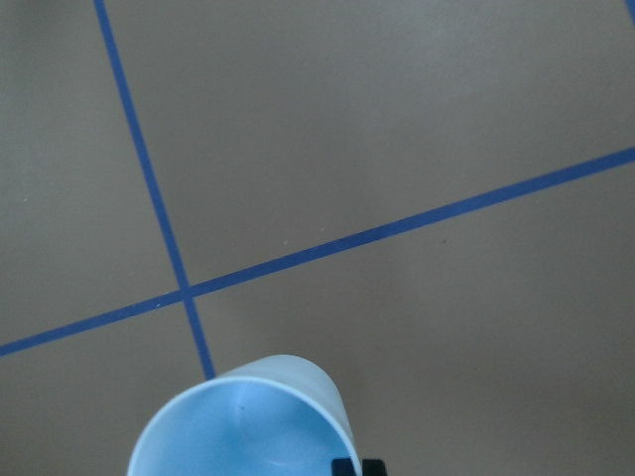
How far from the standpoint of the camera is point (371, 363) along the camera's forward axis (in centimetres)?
35.4

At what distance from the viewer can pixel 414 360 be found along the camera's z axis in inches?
13.66

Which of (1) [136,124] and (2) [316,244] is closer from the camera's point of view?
(2) [316,244]

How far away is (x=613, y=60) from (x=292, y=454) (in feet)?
1.084

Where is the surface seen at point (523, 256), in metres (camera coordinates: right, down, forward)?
(0.148, 0.014, 0.330)

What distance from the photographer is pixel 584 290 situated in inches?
12.60

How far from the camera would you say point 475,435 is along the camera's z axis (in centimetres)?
33.6

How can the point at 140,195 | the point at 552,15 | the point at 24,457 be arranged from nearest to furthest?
the point at 552,15 < the point at 140,195 < the point at 24,457

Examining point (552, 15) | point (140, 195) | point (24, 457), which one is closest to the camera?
point (552, 15)

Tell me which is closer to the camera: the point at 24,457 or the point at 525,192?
the point at 525,192

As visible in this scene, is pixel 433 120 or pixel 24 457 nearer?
pixel 433 120

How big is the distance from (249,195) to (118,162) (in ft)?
0.422

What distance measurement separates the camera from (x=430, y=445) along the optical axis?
344 millimetres

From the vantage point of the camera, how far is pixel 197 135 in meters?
0.389

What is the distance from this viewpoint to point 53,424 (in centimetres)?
42.2

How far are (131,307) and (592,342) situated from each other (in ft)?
1.202

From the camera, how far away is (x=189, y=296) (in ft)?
1.282

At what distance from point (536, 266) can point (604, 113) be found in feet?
0.380

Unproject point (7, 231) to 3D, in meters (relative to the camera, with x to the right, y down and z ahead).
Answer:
(-0.296, -0.005, 0.436)

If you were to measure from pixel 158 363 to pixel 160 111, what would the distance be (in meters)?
0.219

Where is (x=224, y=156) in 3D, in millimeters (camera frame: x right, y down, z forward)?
(-78, -67, 383)

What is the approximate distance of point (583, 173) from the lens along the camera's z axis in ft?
1.051
